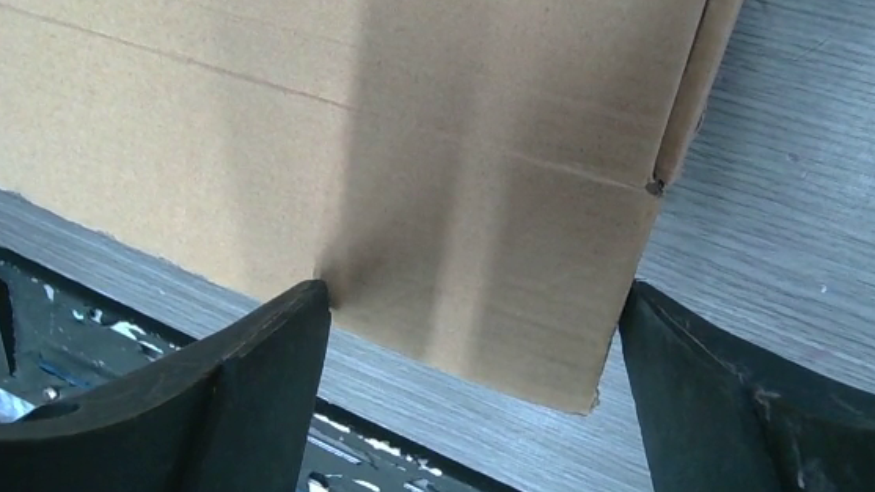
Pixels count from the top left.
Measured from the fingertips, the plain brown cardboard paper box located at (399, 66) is 5.7 cm away.
